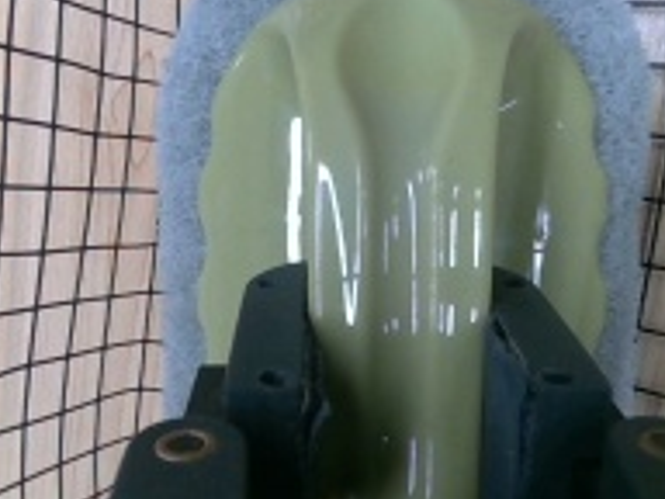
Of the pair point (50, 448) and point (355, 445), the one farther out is point (50, 448).
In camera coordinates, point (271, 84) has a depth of 9.8 cm.
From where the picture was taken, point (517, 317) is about 8.6 cm away.
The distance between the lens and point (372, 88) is 8.9 cm.
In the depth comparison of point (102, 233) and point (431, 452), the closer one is point (431, 452).
